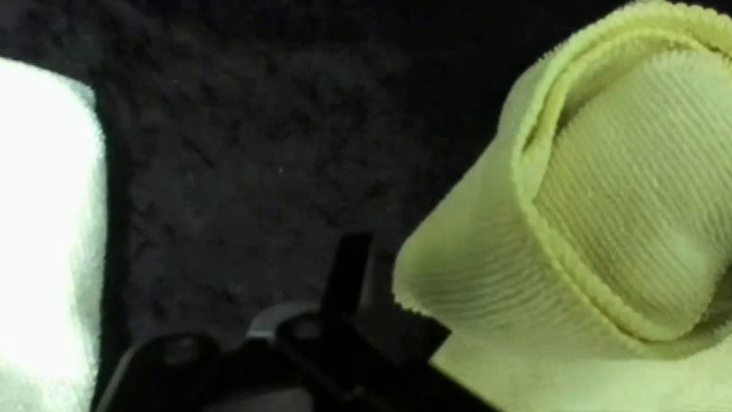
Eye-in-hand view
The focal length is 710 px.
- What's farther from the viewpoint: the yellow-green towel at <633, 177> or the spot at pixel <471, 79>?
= spot at pixel <471, 79>
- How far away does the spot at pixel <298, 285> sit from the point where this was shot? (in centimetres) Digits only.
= 23.9
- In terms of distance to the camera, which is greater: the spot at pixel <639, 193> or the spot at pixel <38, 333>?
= spot at pixel <38, 333>
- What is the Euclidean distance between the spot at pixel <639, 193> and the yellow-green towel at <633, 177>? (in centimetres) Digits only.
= 0.3
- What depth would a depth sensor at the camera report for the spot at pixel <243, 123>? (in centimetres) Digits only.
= 23.6
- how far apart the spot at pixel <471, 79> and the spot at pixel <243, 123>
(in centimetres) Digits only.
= 7.6
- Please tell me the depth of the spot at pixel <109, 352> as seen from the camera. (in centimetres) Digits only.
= 25.2
